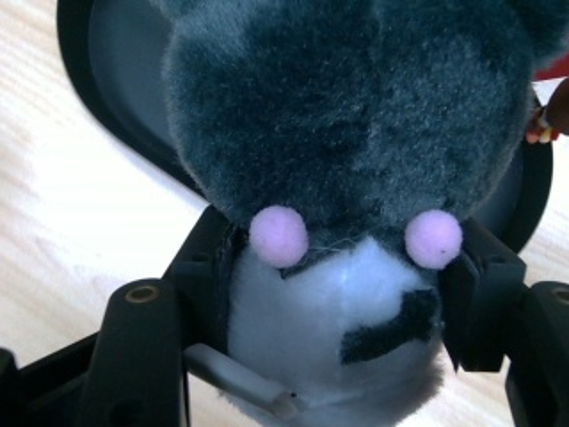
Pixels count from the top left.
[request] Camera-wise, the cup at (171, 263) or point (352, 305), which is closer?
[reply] cup not visible
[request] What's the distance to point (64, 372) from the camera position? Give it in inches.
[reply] 2.7 inches
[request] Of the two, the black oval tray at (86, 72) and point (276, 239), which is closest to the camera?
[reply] point (276, 239)
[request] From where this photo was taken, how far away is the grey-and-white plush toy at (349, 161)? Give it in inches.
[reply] 2.8 inches
